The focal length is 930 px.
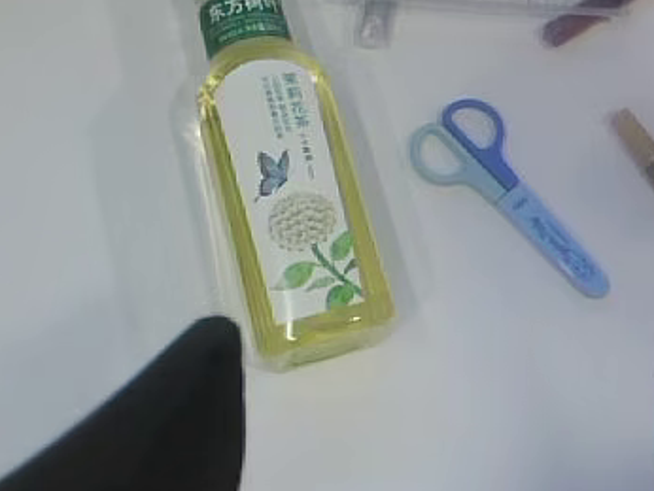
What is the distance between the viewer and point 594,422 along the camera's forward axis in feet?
1.424

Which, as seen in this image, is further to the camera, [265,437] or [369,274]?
[265,437]

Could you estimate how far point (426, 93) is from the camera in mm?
477

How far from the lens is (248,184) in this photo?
1.307 ft

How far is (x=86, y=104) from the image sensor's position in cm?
47.1

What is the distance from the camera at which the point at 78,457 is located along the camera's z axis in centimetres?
9.0

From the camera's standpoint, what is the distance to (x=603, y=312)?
44.8cm

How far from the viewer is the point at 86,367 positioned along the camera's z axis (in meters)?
0.436

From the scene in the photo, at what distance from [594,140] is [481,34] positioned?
0.084 metres

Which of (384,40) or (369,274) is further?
(384,40)

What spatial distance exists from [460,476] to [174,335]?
0.469ft

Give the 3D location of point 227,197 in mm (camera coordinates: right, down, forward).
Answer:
(-42, -21, 401)

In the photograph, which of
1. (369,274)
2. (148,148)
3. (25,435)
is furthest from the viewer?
(148,148)

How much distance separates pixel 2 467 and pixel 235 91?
0.184 meters

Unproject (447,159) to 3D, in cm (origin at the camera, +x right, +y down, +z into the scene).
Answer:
(6.0, -4.3, 46.7)

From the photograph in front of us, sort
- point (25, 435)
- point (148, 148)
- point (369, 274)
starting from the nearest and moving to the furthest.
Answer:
1. point (369, 274)
2. point (25, 435)
3. point (148, 148)

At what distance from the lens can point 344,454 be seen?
429 millimetres

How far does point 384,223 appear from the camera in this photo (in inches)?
18.01

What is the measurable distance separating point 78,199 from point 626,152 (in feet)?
0.898

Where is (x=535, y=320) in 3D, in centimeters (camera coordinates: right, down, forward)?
(10.0, 3.6, 44.6)

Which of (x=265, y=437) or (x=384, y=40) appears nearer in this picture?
(x=265, y=437)

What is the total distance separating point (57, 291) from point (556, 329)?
23.1 centimetres

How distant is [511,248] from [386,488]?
12.5cm
